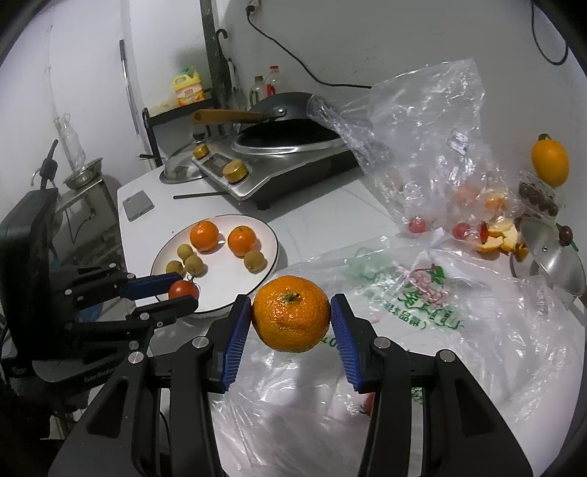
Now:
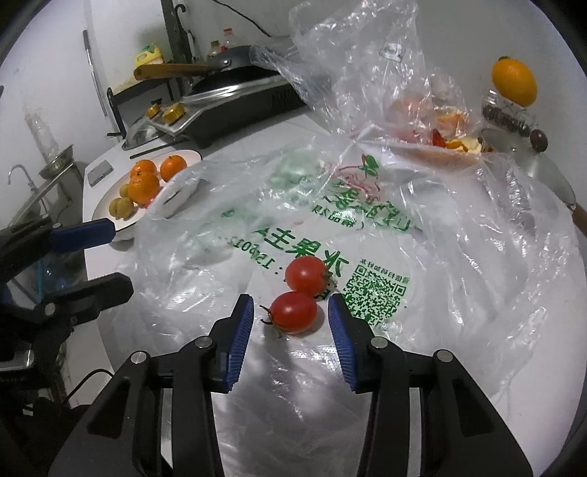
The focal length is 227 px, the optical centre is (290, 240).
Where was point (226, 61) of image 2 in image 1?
[280, 109]
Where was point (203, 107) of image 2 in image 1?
[270, 173]
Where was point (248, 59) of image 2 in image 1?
[304, 111]
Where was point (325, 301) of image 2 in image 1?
hidden
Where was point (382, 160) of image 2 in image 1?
[447, 270]
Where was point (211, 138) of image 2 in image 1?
[270, 200]
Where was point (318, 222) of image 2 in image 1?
[391, 321]
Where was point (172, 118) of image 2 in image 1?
[235, 177]
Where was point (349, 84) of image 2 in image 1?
[416, 172]
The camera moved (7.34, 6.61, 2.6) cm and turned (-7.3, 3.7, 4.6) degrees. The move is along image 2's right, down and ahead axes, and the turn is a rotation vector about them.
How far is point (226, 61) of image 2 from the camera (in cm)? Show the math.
Match in image 1: (280, 109)
Lens distortion: too large to triangulate
Depth by eye: about 39.3 cm
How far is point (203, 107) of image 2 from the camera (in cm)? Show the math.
Match in image 1: (270, 173)
Lens distortion: too large to triangulate
Depth by eye: about 28.8 cm
